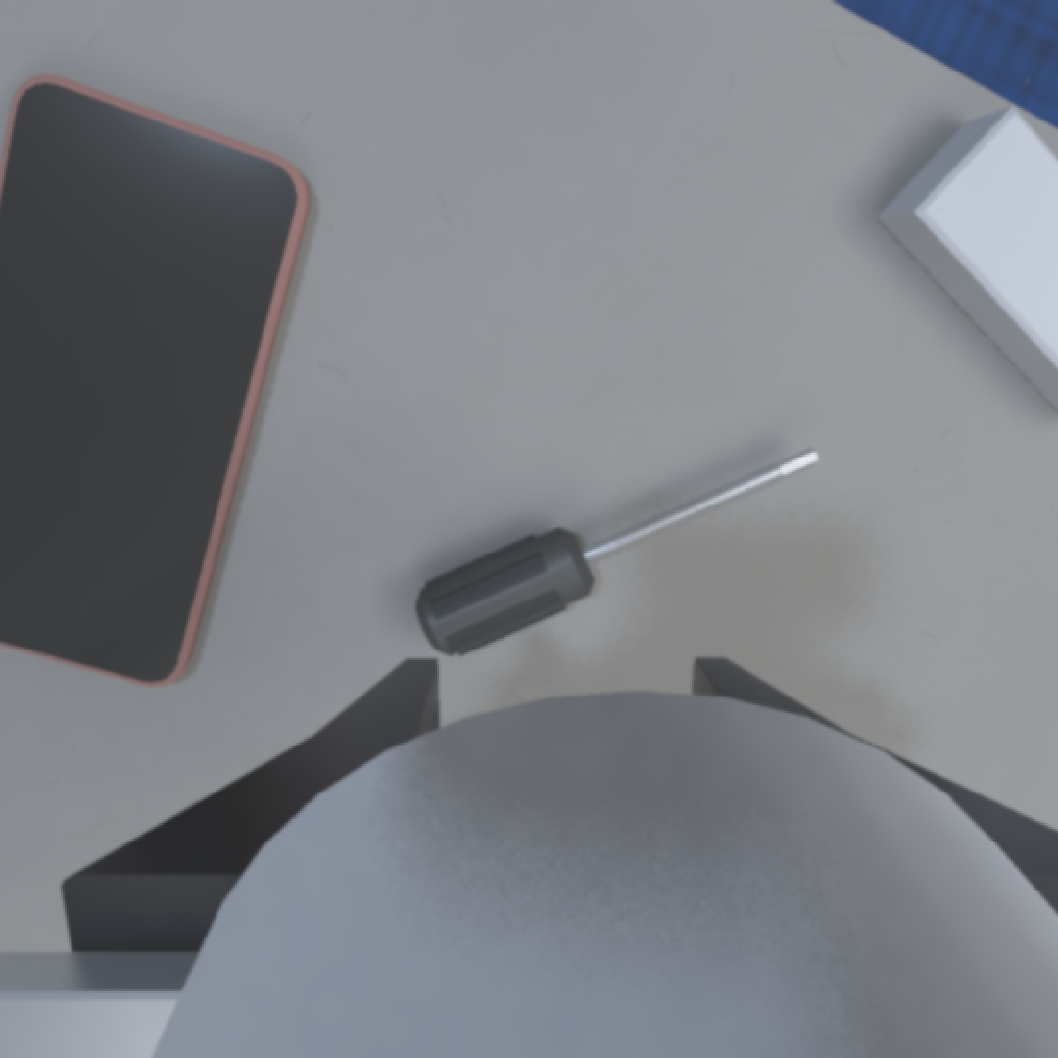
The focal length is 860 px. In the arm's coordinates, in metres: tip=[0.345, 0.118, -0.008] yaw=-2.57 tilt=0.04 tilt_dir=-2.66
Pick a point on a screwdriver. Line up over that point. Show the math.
Screwdriver: at (547, 573)
Spot straight below the gripper: (535, 568)
Error right in the image ~ 0.003 m
Error up in the image ~ -0.002 m
Image right, in the arm's axes = (cos(yaw), sin(yaw)) = (cos(-2.57), sin(-2.57)) = (-0.841, -0.541)
Image up, in the arm's axes = (-sin(yaw), cos(yaw)) = (0.541, -0.841)
Move = error right * image right + error up * image up = 0.003 * (-0.841, -0.541) + (-0.002) * (0.541, -0.841) = (-0.004, 0.000) m
New position = tip + move = (0.345, 0.118) + (-0.004, 0.000) = (0.341, 0.118) m
Distance to move = sqrt((-0.004)**2 + 0.000**2) = 0.004 m
Lined up already (within 0.02 m)? 0.004 < 0.02, so yes
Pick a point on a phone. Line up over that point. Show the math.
Phone: at (110, 381)
Spot straight below the gripper: (535, 568)
Error right in the image ~ -0.106 m
Error up in the image ~ 0.047 m
Image right, in the arm's axes = (cos(yaw), sin(yaw)) = (cos(-2.57), sin(-2.57)) = (-0.841, -0.541)
Image up, in the arm's axes = (-sin(yaw), cos(yaw)) = (0.541, -0.841)
Move = error right * image right + error up * image up = -0.106 * (-0.841, -0.541) + 0.047 * (0.541, -0.841) = (0.115, 0.018) m
New position = tip + move = (0.345, 0.118) + (0.115, 0.018) = (0.460, 0.136) m
Distance to move = sqrt(0.115**2 + 0.018**2) = 0.116 m
Lined up already (within 0.02 m)? 0.116 >= 0.02, so no
